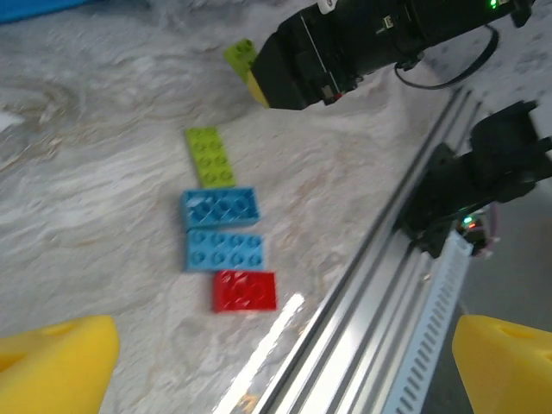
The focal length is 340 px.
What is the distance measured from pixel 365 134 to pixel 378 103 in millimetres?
75

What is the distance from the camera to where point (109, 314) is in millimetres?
239

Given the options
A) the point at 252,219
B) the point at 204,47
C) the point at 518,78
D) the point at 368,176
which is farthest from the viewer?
the point at 518,78

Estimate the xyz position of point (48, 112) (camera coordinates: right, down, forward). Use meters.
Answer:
(-0.188, -0.077, 0.272)

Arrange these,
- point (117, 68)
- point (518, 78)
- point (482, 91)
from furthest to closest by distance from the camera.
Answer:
1. point (482, 91)
2. point (518, 78)
3. point (117, 68)

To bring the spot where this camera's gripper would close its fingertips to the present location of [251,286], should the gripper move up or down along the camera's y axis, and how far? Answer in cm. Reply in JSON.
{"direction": "down", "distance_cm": 2.9}

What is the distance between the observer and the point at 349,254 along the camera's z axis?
36.0cm

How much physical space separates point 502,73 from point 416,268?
451 mm

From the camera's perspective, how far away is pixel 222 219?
0.290m

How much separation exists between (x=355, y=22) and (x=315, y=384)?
28.4cm

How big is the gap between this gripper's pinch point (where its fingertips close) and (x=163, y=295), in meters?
0.193

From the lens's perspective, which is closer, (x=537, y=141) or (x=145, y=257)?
(x=145, y=257)

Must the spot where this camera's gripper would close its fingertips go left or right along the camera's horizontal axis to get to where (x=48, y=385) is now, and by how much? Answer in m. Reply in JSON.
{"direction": "left", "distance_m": 0.048}

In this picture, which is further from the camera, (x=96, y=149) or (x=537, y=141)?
(x=537, y=141)

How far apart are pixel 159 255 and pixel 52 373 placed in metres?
0.207

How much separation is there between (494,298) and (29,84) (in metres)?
0.562

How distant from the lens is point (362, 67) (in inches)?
9.62

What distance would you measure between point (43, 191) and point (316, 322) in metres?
0.249

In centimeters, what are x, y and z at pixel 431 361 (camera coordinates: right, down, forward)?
(16.1, 16.4, 35.6)

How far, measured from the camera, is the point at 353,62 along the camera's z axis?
0.792ft

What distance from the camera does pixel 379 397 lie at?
0.312 metres

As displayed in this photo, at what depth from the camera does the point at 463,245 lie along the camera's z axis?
1.502 ft

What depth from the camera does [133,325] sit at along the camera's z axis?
243mm

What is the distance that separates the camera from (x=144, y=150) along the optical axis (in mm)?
298

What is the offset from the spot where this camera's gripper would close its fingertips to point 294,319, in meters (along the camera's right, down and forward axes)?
(0.012, 0.065, 0.210)

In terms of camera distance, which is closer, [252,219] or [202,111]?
[252,219]

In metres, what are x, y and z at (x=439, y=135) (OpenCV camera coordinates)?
(0.254, -0.114, 0.537)
